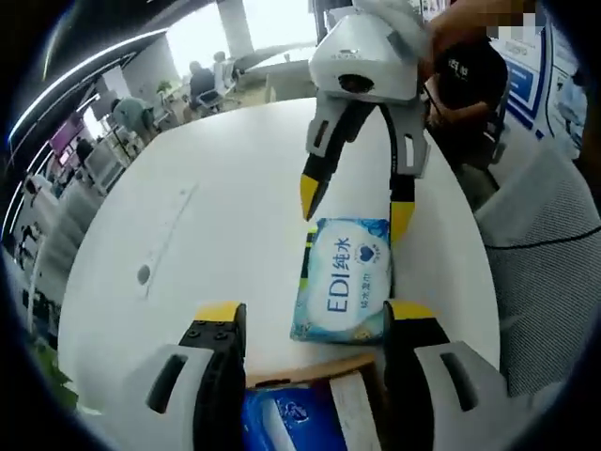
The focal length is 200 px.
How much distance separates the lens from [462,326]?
0.17 metres

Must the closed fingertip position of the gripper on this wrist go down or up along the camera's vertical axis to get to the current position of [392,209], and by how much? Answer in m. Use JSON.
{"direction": "up", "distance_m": 0.057}

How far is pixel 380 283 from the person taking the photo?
16.6 cm

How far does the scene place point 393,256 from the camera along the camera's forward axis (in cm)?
24.8

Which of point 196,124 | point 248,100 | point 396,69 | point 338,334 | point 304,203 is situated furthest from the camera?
point 248,100

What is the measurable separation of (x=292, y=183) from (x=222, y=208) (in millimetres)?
140

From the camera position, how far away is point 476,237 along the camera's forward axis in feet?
0.78

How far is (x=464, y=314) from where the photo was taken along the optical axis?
0.581 feet

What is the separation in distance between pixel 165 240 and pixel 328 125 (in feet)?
1.18

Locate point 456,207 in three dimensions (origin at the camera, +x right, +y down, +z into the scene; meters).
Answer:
(0.259, -0.019, 0.278)

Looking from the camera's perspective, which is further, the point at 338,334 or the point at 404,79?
the point at 338,334

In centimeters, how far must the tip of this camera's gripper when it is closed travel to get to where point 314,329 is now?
6.3

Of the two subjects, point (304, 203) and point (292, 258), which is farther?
point (292, 258)

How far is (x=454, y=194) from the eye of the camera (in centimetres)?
29.5

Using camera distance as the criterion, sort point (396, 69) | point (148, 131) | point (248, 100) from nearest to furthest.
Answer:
point (396, 69) < point (148, 131) < point (248, 100)

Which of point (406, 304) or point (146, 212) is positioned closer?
point (406, 304)

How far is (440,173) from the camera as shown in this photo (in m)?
0.33

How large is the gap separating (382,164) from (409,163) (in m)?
0.24

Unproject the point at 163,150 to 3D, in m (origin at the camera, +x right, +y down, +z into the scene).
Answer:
(-0.578, -0.267, 0.605)

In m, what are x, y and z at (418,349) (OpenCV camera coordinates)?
(0.042, 0.051, 0.055)

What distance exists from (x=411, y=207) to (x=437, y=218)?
0.17m

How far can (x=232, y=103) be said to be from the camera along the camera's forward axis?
3012mm

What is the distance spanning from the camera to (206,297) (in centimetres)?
24.3

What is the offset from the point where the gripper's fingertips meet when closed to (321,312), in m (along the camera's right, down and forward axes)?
(0.014, 0.033, 0.038)

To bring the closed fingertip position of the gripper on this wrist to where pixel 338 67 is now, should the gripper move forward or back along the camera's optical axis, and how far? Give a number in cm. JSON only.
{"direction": "back", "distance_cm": 3.4}

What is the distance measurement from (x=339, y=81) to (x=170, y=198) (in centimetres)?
46.1

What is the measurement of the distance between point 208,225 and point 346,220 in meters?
0.25
